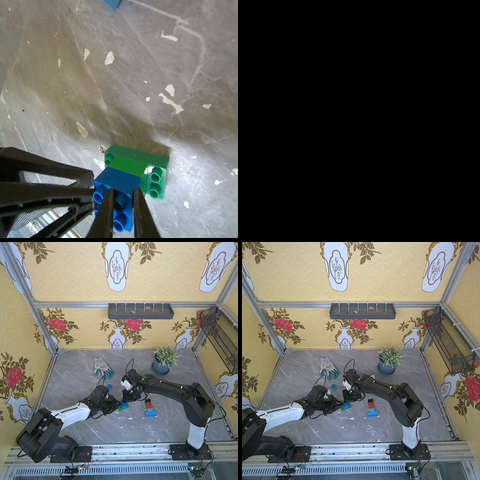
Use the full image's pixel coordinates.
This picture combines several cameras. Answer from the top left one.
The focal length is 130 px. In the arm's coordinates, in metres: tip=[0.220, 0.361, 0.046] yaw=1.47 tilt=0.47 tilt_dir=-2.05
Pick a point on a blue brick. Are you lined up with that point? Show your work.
Blue brick: at (118, 181)
Spot straight below the gripper: (122, 196)
Gap right in the picture ≈ -0.004 m
Gap up in the picture ≈ 0.009 m
Picture right, in the arm's axes = (cos(yaw), sin(yaw)) = (cos(1.47), sin(1.47)) = (0.101, 0.995)
Picture up, in the arm's axes = (-sin(yaw), cos(yaw)) = (-0.995, 0.101)
Move = gap right * picture right + gap up * picture up = -0.004 * (0.101, 0.995) + 0.009 * (-0.995, 0.101) = (-0.009, -0.003) m
Goal = tip + move = (0.220, 0.361) + (-0.009, -0.003) = (0.211, 0.358) m
Length of the move = sqrt((-0.009)^2 + (-0.003)^2) = 0.009 m
Lined up (within 0.02 m)? 0.009 < 0.02, so yes
